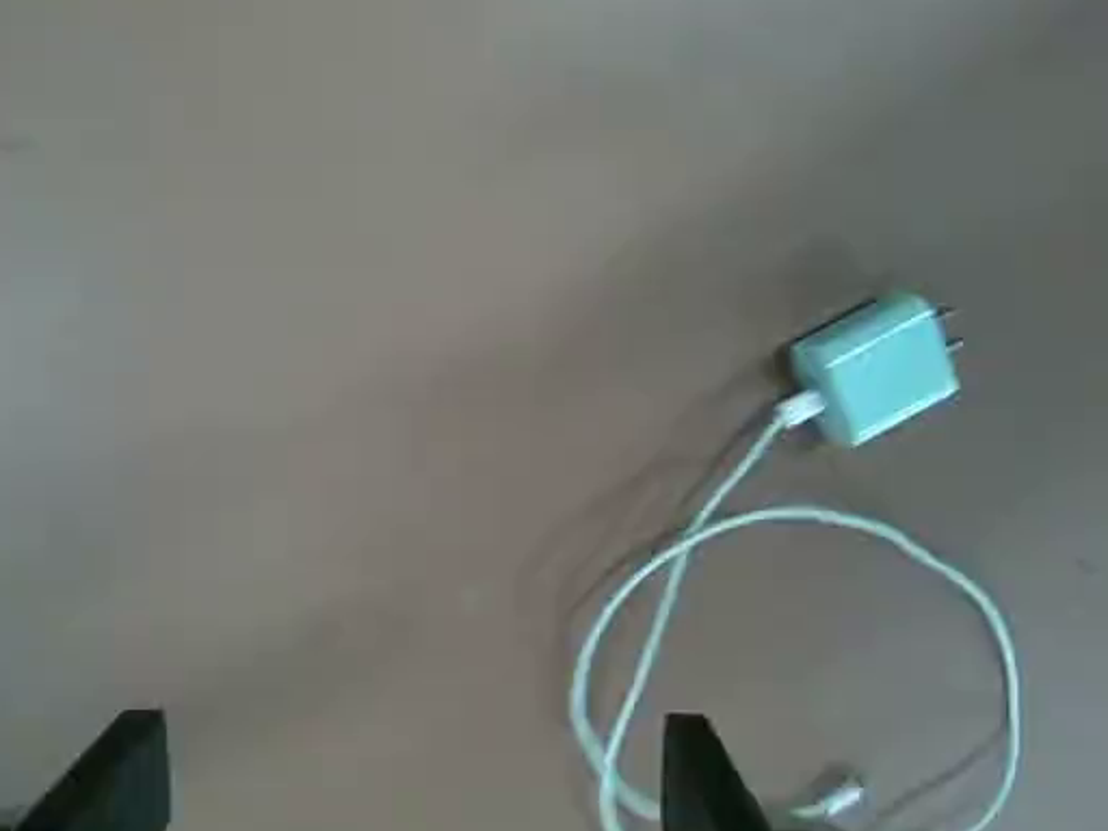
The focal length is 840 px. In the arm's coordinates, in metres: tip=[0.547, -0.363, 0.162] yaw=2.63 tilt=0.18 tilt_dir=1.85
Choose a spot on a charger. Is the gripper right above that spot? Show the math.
Charger: pixel (879, 375)
Going straight down, the gripper lands at: (394, 478)
Gap right in the image ≈ 0.174 m
Gap up in the image ≈ 0.040 m
Image right, in the arm's axes = (cos(yaw), sin(yaw)) = (cos(2.63), sin(2.63)) = (-0.872, 0.490)
Image up, in the arm's axes = (-sin(yaw), cos(yaw)) = (-0.490, -0.872)
Move = gap right × image right + gap up × image up = 0.174 × (-0.872, 0.490) + 0.040 × (-0.490, -0.872) = (-0.171, 0.050) m
Target = tip + move = (0.547, -0.363) + (-0.171, 0.050) = (0.376, -0.313) m
Length of the move = √((-0.171)² + 0.050²) = 0.178 m
Lined up (within 0.02 m)? 0.178 ≥ 0.02, so no
